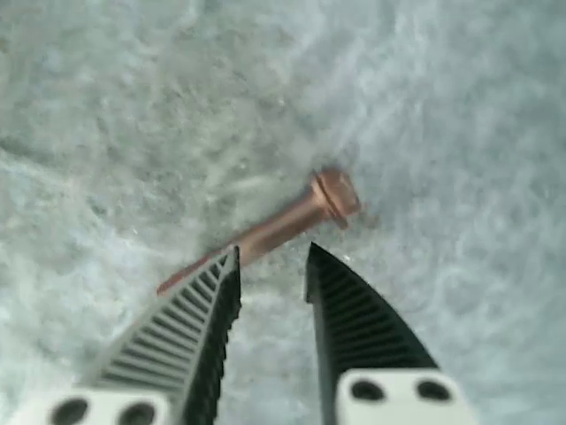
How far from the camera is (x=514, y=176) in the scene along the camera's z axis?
124mm

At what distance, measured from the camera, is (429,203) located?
0.421 ft

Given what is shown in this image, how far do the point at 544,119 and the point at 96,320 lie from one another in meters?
0.17

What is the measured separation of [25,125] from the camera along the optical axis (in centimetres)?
13.6

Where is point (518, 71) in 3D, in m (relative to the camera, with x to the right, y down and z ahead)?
(0.069, -0.042, 0.117)

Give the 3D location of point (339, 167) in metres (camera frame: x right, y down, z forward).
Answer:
(0.018, -0.016, 0.128)

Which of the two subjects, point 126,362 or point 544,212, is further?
point 544,212

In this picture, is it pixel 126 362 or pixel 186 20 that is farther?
pixel 186 20

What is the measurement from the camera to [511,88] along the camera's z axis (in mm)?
118

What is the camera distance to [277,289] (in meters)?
0.14

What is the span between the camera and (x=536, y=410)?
5.66 inches

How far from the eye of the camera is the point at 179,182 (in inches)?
5.31

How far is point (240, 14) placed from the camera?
12.0cm

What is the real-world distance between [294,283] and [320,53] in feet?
0.25

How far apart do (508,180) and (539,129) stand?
0.02m

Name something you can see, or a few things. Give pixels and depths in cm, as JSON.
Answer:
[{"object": "bolt", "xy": [292, 222], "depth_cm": 13.2}]

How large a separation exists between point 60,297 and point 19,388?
0.155ft
